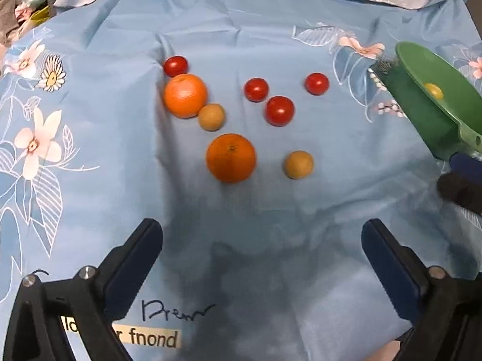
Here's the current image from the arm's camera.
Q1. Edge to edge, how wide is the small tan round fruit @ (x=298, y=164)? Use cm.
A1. 2.7 centimetres

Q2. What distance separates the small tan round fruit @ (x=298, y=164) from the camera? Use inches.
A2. 8.4 inches

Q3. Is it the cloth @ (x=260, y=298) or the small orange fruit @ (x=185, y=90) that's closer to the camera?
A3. the cloth

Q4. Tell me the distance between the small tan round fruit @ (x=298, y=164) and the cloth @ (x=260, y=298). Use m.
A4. 0.117 metres

